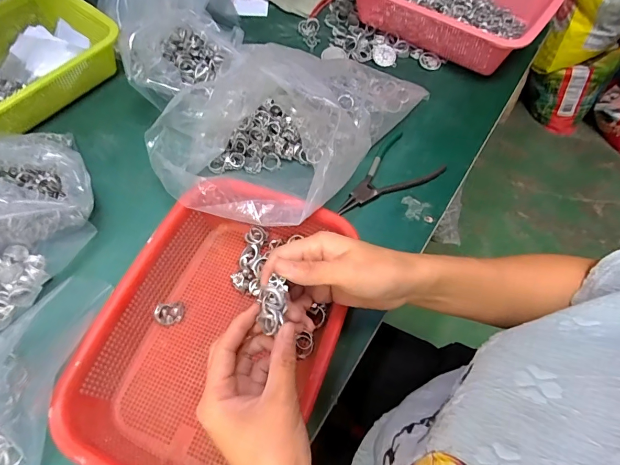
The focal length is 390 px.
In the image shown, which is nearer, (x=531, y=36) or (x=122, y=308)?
(x=122, y=308)

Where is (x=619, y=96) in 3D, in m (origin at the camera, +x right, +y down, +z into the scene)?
(1.129, -0.496, 1.431)

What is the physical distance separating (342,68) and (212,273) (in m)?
0.34

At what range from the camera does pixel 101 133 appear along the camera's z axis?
22.01 inches

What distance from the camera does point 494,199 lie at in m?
1.40

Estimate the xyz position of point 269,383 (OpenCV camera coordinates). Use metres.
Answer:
(-0.026, 0.098, 0.254)

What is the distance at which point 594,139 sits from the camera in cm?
158.0

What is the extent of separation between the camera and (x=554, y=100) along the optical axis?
1515mm

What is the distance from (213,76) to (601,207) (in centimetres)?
147.9

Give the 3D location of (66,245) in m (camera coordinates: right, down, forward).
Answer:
(-0.283, 0.016, 0.456)

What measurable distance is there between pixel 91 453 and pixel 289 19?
673mm

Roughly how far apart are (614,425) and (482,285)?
151 mm

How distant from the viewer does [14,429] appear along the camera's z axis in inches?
14.60

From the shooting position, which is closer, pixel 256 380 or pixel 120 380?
pixel 256 380

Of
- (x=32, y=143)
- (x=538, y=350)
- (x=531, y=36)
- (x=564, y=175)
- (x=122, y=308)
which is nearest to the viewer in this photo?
(x=538, y=350)

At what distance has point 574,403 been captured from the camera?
203 millimetres

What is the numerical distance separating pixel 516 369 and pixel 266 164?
38.7 cm

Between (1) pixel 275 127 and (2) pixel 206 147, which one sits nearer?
(2) pixel 206 147

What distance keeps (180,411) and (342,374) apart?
166 millimetres

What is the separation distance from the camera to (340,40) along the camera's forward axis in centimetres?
65.4

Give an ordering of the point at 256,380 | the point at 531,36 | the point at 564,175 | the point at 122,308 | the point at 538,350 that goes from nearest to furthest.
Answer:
the point at 538,350 < the point at 256,380 < the point at 122,308 < the point at 531,36 < the point at 564,175

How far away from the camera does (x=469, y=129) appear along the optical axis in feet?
1.90

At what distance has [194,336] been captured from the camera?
0.42 m
